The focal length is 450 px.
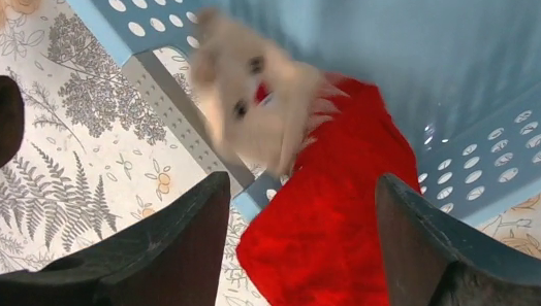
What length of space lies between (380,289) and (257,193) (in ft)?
0.223

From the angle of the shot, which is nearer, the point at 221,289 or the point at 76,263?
the point at 76,263

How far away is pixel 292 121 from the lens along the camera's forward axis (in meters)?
0.211

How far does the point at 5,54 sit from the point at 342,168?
28.9cm

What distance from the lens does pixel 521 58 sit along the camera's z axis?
212 mm

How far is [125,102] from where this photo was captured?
32.1 centimetres

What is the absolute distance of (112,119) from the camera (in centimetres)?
33.1

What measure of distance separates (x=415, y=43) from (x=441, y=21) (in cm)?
1.7

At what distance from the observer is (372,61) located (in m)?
0.242

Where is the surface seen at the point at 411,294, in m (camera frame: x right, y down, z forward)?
(0.031, 0.031, 0.098)

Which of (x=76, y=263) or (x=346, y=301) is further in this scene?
(x=346, y=301)

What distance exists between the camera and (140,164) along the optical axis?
33.5 cm

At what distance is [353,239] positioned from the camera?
7.61 inches

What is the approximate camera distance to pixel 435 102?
23.6 centimetres

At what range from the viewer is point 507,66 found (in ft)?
0.710

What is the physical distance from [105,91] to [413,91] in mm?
213

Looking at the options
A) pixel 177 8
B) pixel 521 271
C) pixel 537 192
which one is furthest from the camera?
pixel 177 8

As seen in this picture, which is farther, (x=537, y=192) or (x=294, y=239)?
(x=294, y=239)

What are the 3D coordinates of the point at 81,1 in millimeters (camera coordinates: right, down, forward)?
(-84, -68, 202)

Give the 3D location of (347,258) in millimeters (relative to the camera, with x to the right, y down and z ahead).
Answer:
(33, 45, 193)

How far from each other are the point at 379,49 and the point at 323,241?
4.34 inches

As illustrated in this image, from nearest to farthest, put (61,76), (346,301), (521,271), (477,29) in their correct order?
(521,271)
(346,301)
(477,29)
(61,76)
